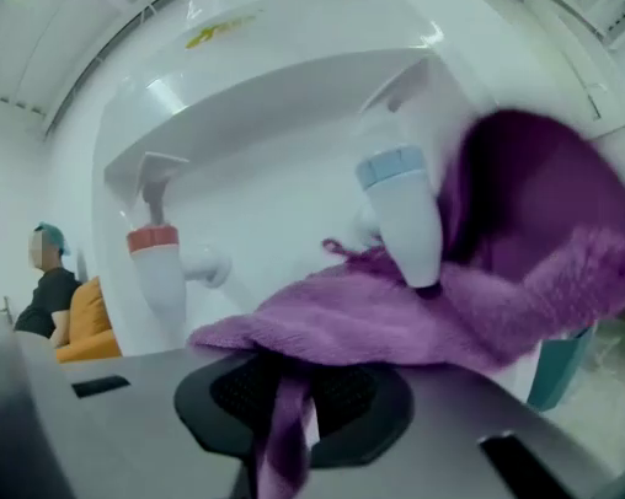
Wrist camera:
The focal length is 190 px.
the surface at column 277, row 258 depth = 11 centimetres
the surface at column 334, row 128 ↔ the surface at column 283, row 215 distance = 6 centimetres
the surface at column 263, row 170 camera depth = 11 centimetres
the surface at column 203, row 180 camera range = 11 centimetres
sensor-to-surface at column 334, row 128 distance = 10 centimetres
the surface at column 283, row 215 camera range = 11 centimetres
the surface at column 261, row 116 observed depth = 10 centimetres
